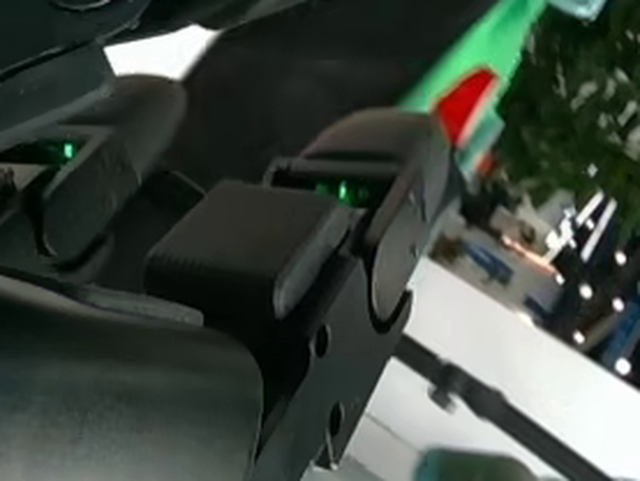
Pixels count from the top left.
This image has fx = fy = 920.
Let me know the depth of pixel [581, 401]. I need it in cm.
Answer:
Around 229.0 centimeters.
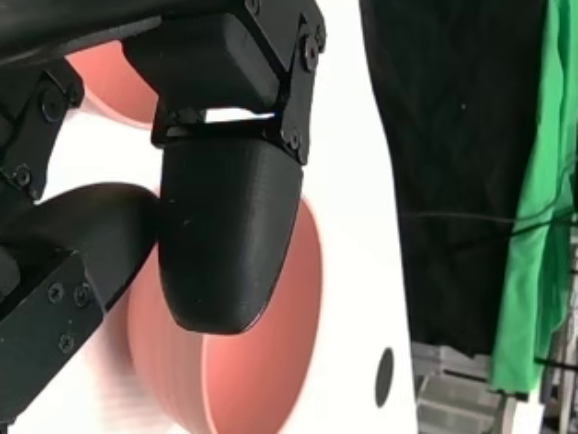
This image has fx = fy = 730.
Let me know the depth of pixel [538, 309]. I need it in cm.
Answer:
Around 113.6 centimeters.
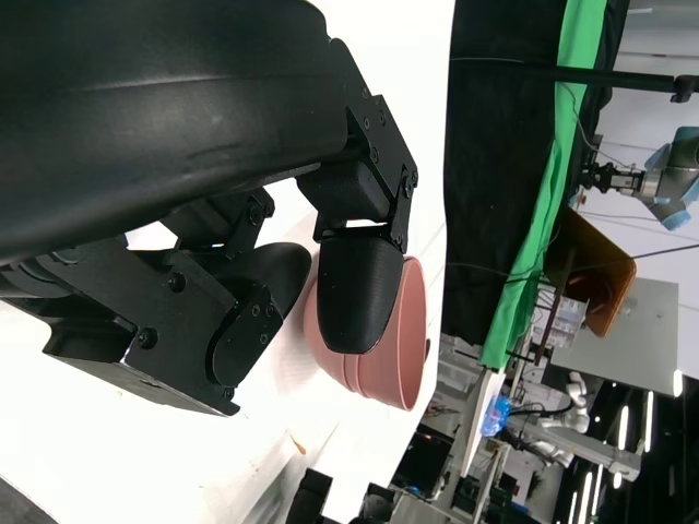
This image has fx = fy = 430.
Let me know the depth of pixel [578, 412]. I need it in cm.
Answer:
Around 293.2 centimeters.
